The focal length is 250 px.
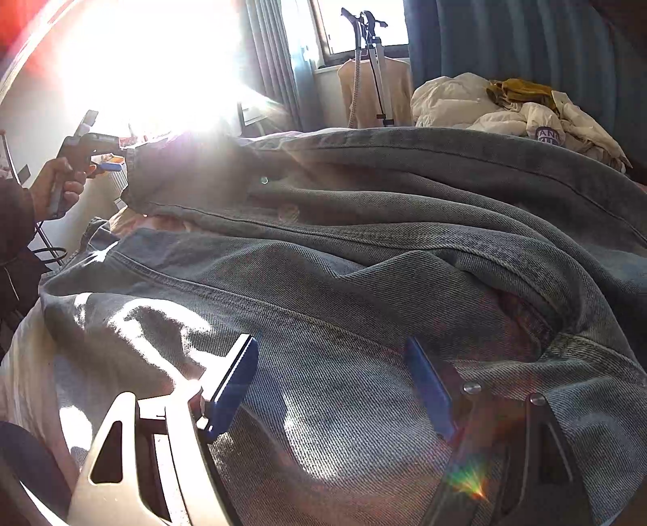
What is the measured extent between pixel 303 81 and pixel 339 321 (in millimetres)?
1612

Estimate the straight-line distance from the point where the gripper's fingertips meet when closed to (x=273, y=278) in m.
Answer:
0.048

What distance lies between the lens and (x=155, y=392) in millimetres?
101

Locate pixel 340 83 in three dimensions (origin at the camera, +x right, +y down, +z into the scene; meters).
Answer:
(0.067, -1.026, 1.064)

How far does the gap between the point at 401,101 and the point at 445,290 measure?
4.097 feet

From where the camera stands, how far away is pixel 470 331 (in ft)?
0.312

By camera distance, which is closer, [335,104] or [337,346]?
[337,346]

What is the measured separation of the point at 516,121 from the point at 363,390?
864 millimetres

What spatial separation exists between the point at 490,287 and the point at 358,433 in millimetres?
85

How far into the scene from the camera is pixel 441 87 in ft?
2.117

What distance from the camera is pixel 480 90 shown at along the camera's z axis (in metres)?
0.626

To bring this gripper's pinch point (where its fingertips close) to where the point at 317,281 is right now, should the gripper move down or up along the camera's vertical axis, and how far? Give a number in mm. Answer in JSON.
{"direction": "up", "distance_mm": 31}

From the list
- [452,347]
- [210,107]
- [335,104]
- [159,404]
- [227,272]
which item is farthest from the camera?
[335,104]

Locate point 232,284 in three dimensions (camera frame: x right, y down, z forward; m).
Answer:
(-0.062, 0.009, 0.151)

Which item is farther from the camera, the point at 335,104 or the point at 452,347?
the point at 335,104

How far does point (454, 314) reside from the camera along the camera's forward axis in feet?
0.325

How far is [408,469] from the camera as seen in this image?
0.063m

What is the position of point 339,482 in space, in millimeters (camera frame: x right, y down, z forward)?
(4, 74, 64)

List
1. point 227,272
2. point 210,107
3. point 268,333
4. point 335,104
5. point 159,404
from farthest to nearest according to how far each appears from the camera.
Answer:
1. point 335,104
2. point 210,107
3. point 227,272
4. point 268,333
5. point 159,404

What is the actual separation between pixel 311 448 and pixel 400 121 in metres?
1.265

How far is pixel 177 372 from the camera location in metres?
0.106

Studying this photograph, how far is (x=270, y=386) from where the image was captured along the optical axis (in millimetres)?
99

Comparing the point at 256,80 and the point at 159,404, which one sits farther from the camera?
the point at 256,80

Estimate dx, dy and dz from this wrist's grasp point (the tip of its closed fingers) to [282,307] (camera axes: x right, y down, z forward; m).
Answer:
(-0.026, -0.017, 0.003)

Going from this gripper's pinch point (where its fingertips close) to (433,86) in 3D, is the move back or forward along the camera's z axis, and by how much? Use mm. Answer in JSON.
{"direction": "forward", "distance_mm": 533}

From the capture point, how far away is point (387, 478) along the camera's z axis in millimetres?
62

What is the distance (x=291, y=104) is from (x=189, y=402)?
1.681 m
